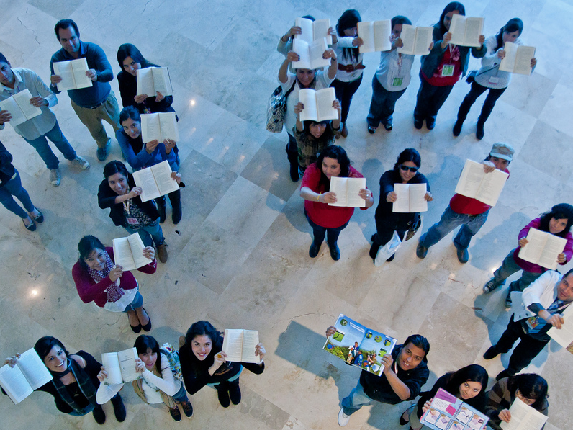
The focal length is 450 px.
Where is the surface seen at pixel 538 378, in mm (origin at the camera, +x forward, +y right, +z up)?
(3287, 1834, -1191)

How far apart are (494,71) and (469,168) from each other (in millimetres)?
1453

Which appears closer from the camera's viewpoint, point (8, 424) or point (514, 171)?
point (8, 424)

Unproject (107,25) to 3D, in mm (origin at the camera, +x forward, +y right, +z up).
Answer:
(6331, -2475, 2617)

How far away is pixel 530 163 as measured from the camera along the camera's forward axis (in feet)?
18.2

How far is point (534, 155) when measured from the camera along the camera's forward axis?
5589 mm

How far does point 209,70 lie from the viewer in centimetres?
605

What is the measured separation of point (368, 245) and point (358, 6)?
3609 mm

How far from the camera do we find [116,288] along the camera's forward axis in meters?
3.86

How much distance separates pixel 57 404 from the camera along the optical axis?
3662 millimetres

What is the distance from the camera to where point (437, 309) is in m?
4.74

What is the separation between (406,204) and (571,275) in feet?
4.56

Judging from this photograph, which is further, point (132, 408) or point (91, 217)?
point (91, 217)

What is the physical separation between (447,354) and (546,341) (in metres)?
0.96

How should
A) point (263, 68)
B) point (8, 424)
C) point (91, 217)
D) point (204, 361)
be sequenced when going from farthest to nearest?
1. point (263, 68)
2. point (91, 217)
3. point (8, 424)
4. point (204, 361)

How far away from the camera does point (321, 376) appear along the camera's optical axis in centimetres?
442

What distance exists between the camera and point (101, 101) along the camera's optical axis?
4820 mm

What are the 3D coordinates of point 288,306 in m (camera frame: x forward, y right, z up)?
(4.71, 0.02, -0.95)

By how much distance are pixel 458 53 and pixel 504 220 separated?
193 centimetres

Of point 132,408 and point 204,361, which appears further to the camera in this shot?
point 132,408

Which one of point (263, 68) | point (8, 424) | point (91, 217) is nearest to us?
point (8, 424)

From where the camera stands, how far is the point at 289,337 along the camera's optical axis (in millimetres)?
4576

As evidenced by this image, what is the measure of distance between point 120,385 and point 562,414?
406 centimetres
